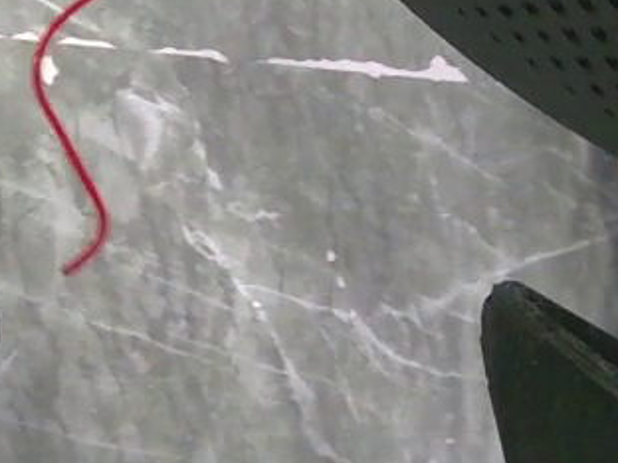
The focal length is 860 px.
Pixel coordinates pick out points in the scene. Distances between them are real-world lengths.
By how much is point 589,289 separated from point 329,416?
0.16 meters

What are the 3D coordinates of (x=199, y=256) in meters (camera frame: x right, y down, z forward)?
(-0.037, 0.008, 0.283)

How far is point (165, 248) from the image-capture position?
27.6cm

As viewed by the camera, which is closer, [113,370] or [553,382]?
[553,382]

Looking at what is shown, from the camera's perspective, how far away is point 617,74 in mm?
114

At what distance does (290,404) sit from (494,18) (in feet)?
0.68

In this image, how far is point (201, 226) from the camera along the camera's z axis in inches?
11.17

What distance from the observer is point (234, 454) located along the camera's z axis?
0.29 metres

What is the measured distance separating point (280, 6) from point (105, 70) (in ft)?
0.23

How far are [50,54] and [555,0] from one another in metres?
0.18

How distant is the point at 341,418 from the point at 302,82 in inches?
4.88

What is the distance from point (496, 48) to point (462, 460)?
264 mm

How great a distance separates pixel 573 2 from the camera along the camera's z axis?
110mm

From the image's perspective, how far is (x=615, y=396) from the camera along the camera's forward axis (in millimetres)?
94

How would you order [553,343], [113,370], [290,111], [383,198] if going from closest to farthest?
1. [553,343]
2. [113,370]
3. [290,111]
4. [383,198]

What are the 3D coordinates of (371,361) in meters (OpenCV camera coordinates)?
(0.023, 0.049, 0.329)

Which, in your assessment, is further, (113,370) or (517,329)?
(113,370)

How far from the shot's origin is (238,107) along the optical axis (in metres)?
0.29

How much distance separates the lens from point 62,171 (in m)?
0.26

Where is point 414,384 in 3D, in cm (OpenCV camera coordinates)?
(4.1, 6.0, 34.2)

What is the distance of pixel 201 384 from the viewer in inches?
11.24

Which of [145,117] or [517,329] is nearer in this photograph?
[517,329]

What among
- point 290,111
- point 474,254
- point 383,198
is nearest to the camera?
point 290,111
